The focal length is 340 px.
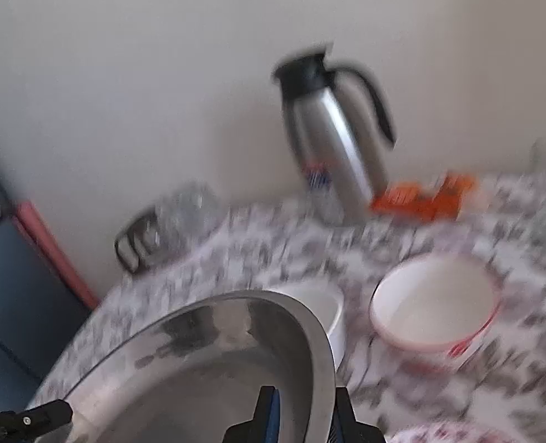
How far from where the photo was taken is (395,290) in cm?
31.2

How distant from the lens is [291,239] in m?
0.57

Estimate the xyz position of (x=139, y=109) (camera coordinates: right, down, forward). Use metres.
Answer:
(-0.332, -0.297, 0.786)

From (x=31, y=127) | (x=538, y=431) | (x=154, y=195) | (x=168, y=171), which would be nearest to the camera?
(x=538, y=431)

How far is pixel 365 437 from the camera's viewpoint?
3.01 inches

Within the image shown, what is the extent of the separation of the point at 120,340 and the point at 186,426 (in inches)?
17.99

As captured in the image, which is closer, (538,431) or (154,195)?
(538,431)

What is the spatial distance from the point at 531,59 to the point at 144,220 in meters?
0.79

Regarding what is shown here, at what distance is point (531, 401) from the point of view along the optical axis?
0.19 m

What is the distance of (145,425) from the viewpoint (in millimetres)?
178

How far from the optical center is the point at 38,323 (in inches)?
48.70

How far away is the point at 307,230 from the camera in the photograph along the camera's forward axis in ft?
1.88

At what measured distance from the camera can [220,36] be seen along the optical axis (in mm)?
604

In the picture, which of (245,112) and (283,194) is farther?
(283,194)

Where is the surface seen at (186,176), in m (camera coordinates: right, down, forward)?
(-0.216, -0.120, 0.842)

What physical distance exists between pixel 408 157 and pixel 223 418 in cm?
54.2

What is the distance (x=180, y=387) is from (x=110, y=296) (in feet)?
2.08

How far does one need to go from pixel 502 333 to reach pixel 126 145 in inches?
36.54

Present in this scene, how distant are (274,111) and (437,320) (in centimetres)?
49.5

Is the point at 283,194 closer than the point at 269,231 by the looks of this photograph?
No

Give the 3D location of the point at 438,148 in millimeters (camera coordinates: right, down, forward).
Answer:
(279, -140, 537)

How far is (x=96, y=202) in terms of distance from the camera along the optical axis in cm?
108.8

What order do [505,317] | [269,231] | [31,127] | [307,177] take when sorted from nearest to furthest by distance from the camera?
[505,317]
[307,177]
[269,231]
[31,127]
